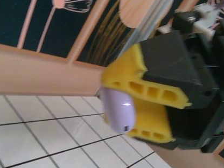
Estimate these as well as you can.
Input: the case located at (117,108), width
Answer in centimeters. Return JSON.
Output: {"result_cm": 2.4}
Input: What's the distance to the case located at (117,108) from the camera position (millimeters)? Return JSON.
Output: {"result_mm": 163}
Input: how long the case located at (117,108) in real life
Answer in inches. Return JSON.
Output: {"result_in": 1.4}
